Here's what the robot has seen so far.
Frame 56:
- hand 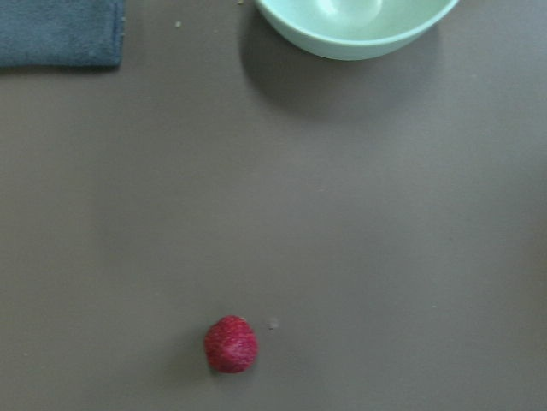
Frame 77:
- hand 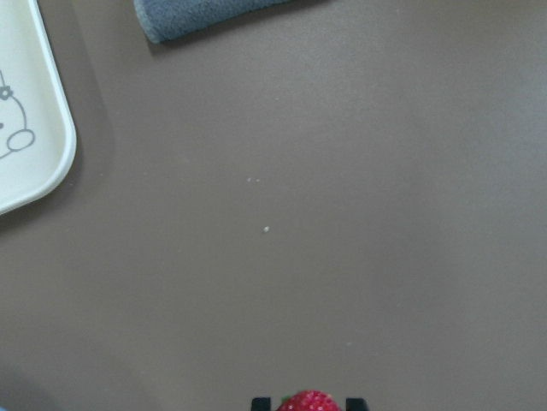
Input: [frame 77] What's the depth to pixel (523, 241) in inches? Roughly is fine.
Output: 8
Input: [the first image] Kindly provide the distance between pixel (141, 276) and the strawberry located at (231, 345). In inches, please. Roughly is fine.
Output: 3
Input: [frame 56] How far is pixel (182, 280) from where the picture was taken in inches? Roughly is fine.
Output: 10
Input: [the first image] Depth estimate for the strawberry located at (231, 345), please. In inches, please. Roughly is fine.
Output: 9
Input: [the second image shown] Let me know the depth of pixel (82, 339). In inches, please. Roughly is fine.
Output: 9
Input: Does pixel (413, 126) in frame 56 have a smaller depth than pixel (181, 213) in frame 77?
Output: No
